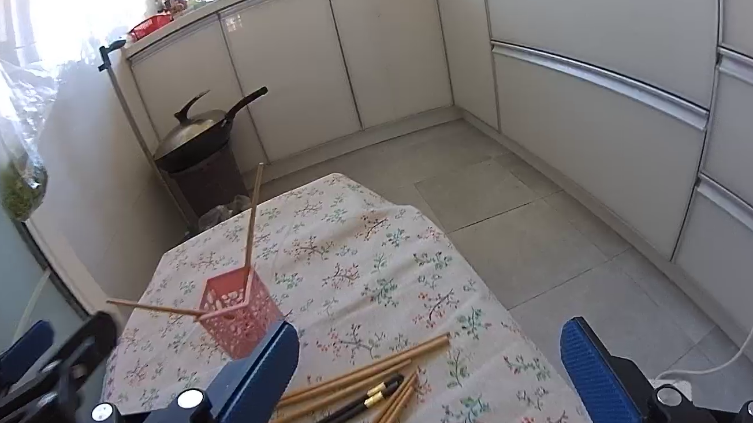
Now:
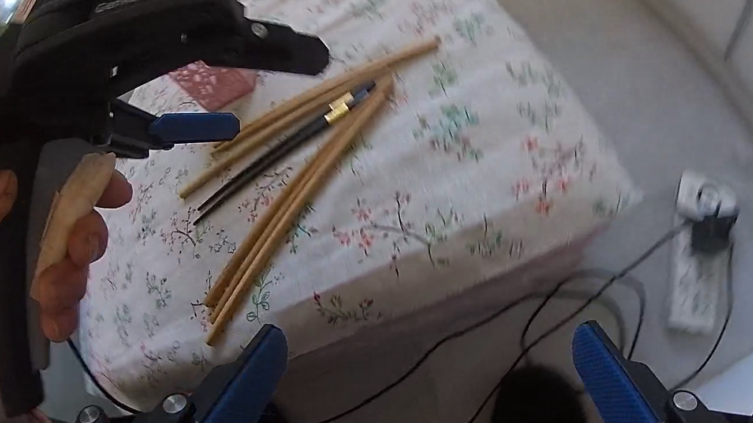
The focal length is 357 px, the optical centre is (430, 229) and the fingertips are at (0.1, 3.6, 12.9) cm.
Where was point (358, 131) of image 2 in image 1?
[396, 418]
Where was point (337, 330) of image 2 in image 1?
out of view
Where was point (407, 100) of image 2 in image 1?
[431, 390]
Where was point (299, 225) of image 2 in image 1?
out of view
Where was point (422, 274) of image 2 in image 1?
out of view
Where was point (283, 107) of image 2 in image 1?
[321, 386]
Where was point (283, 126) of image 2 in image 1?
[325, 403]
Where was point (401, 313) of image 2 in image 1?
out of view
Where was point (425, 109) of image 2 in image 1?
[447, 399]
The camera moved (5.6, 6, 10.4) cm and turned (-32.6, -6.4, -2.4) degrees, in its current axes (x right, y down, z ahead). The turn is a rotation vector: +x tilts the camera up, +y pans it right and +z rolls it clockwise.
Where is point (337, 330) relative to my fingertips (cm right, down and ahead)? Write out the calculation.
In image 1: out of view, so can't triangulate
Depth ≈ 22.5 cm
Right of the camera ≈ -6.2 cm
Down from the camera ≈ 6.7 cm
Offset = (right, down, depth) - fingertips = (-6.2, 6.7, 22.5) - (0.1, 3.6, 12.9) = (-6.3, 3.1, 9.6) cm
If I closed now, would that point be between the fingertips? no
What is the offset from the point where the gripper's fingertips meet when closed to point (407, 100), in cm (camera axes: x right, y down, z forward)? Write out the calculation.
In image 1: (431, 390)
Lens distortion: too large to triangulate
Depth ≈ 26.4 cm
Right of the camera ≈ -1.8 cm
Down from the camera ≈ -10.1 cm
Offset = (right, down, depth) - fingertips = (-1.8, -10.1, 26.4) - (0.1, 3.6, 12.9) = (-1.9, -13.7, 13.5) cm
If I closed now, would that point be between the fingertips? no
